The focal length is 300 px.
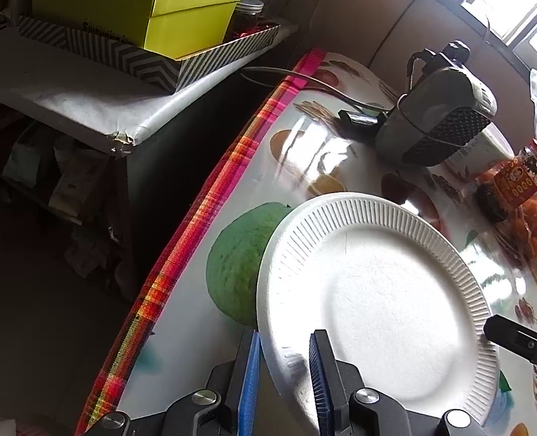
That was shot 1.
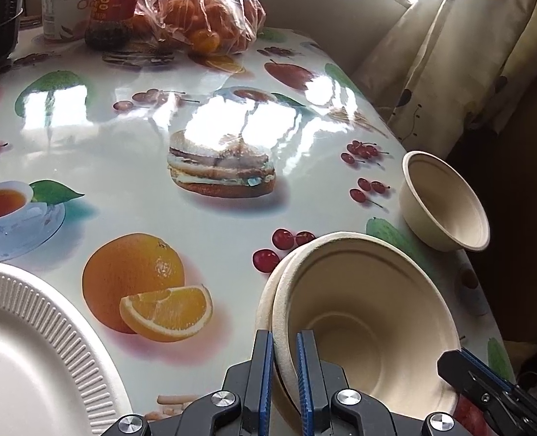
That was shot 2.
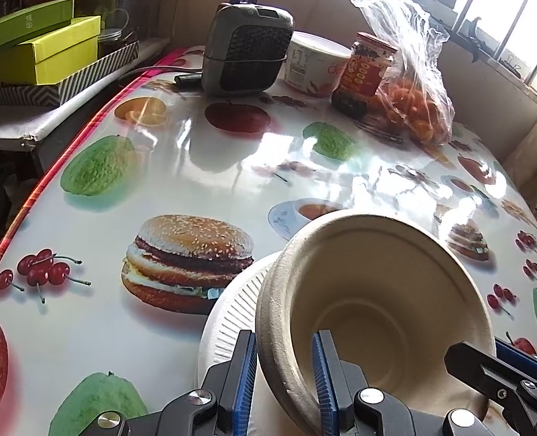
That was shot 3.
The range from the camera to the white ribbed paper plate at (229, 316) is 15 centimeters.
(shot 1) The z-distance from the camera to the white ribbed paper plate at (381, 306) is 16 centimeters.
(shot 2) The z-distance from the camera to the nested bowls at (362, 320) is 19 centimeters.
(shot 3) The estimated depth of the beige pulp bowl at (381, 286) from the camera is 17 centimeters.
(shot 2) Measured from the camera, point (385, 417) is 6 centimeters away.
